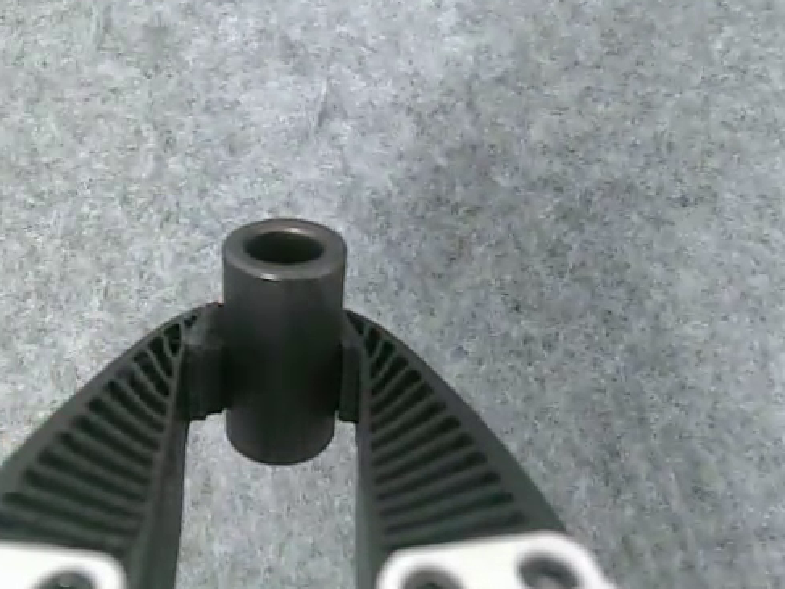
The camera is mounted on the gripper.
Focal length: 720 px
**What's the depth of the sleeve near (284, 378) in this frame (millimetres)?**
116

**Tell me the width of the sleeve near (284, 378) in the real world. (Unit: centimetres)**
1.9

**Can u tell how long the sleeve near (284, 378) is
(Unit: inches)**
1.6

